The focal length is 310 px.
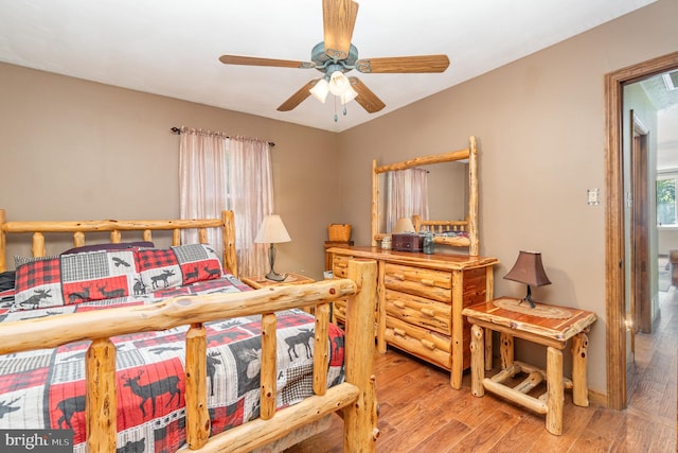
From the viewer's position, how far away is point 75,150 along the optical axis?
264 centimetres

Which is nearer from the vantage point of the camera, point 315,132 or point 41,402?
point 41,402

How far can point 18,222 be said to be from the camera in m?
2.41

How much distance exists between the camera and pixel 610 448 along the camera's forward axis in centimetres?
163

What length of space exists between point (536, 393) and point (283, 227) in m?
2.49

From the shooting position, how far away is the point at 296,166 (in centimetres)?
389

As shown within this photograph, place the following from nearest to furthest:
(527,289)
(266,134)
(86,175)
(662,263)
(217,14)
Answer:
(217,14) → (527,289) → (86,175) → (266,134) → (662,263)

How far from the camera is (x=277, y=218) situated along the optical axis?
3203 millimetres

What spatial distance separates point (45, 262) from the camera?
6.98 ft

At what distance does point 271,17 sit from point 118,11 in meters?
0.89

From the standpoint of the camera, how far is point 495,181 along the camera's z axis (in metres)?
2.55

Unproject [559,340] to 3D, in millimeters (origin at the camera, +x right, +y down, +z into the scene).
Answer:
(1223, 628, 1716)

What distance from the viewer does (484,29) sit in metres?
2.01

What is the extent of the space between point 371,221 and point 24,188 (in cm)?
315

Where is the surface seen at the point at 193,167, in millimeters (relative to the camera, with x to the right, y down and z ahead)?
(-1473, -600, 3133)

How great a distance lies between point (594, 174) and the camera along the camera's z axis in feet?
6.64

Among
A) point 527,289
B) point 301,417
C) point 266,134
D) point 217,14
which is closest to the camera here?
point 301,417

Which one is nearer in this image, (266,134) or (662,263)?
(266,134)

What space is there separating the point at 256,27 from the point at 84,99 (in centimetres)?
181

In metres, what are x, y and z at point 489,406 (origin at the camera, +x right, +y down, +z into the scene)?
(0.98, 1.17, 2.01)

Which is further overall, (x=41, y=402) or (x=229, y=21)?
(x=229, y=21)

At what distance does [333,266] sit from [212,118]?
2048mm

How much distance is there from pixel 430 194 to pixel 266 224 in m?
1.65
